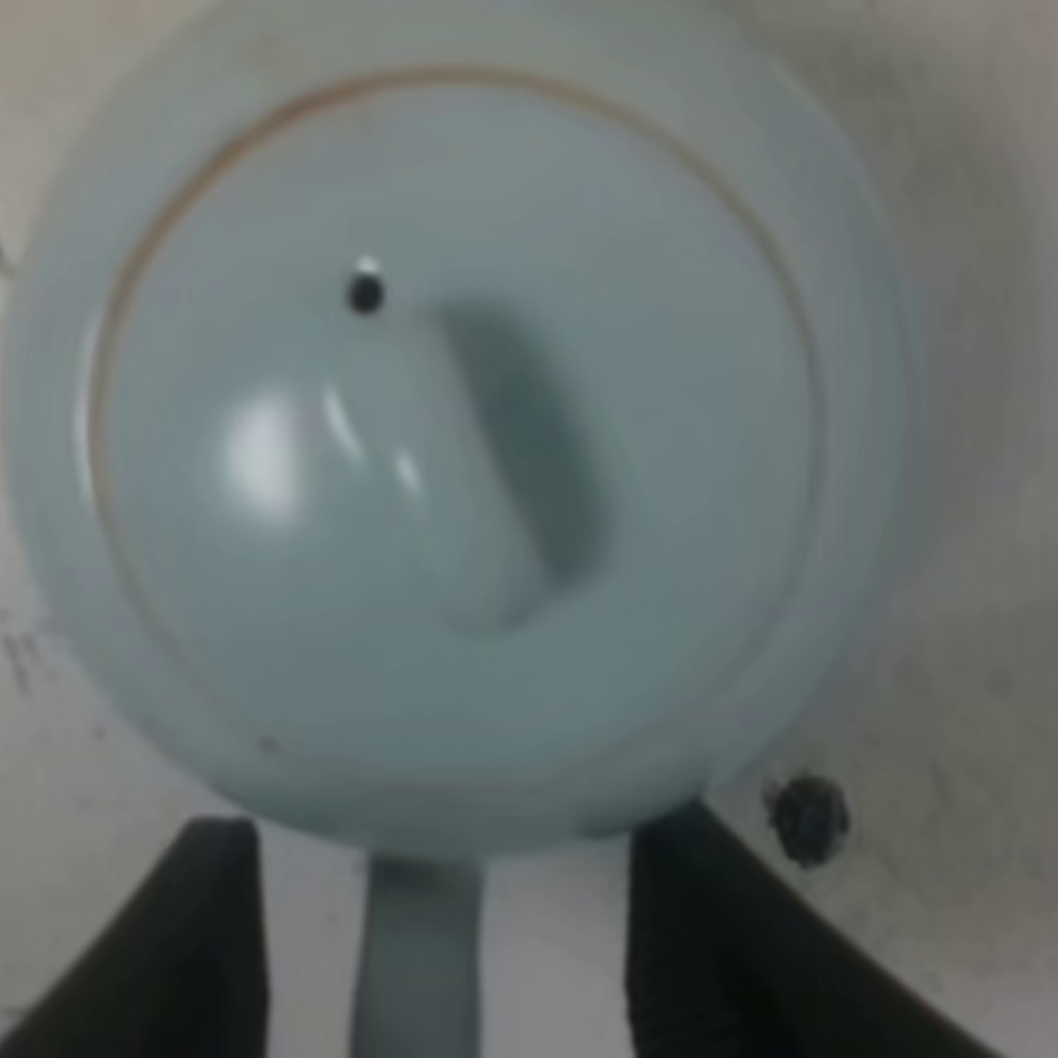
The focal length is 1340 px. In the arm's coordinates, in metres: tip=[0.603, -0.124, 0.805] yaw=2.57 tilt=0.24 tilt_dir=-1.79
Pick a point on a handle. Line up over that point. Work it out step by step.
Handle: pixel (408, 402)
Going straight down, the gripper lands at: (424, 705)
Gap right in the picture ≈ 0.000 m
Gap up in the picture ≈ 0.044 m
Picture right, in the arm's axes = (cos(yaw), sin(yaw)) = (cos(2.57), sin(2.57)) = (-0.841, 0.541)
Picture up, in the arm's axes = (-sin(yaw), cos(yaw)) = (-0.541, -0.841)
Move = gap right × picture right + gap up × picture up = 0.000 × (-0.841, 0.541) + 0.044 × (-0.541, -0.841) = (-0.024, -0.037) m
Target = tip + move = (0.603, -0.124) + (-0.024, -0.037) = (0.579, -0.161) m
Distance to move = √((-0.024)² + (-0.037)²) = 0.044 m
Lined up before the move (within 0.02 m)? 0.044 ≥ 0.02, so no
